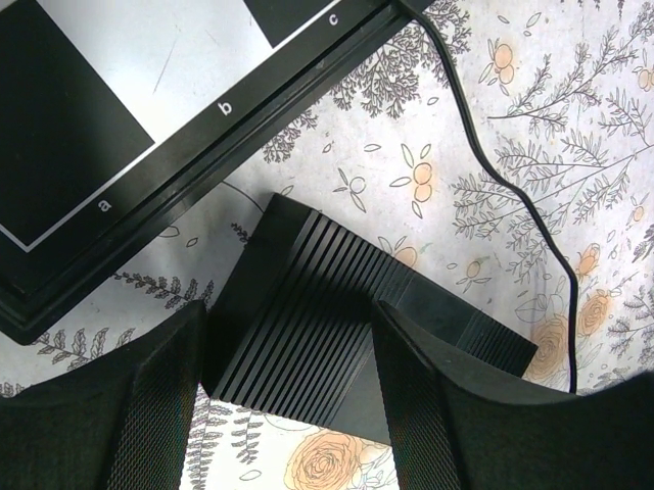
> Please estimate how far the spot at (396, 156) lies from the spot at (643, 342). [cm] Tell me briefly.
Straight line: 25.7 cm.
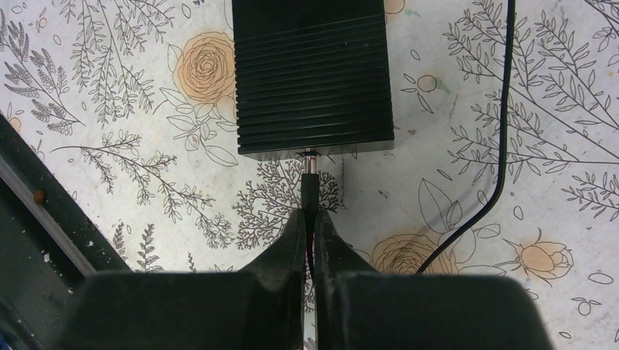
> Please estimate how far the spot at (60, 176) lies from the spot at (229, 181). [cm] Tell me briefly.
Straight line: 11.3 cm.
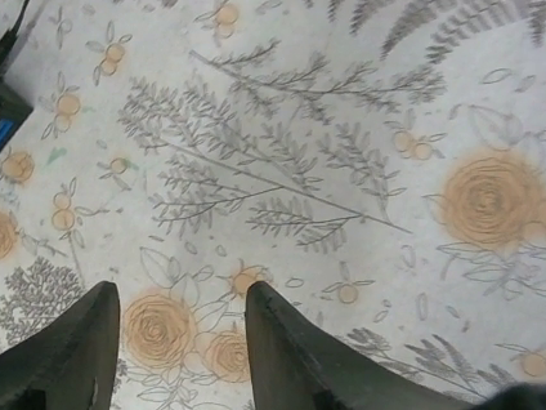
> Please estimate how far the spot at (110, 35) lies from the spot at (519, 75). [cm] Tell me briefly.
Straight line: 19.8 cm.
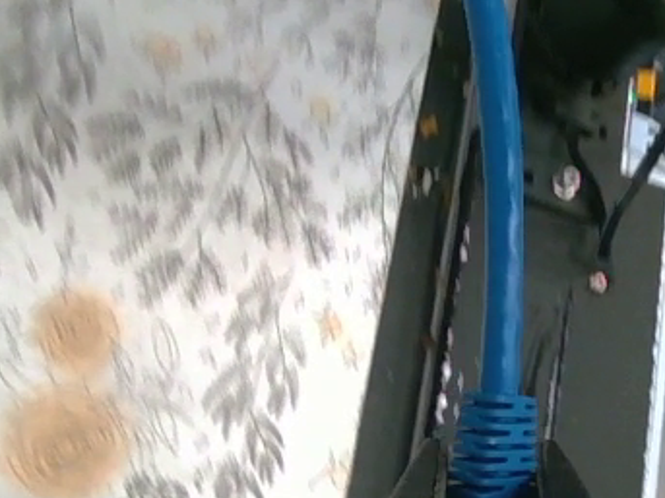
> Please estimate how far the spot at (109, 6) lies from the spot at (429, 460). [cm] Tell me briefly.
Straight line: 29.2 cm.
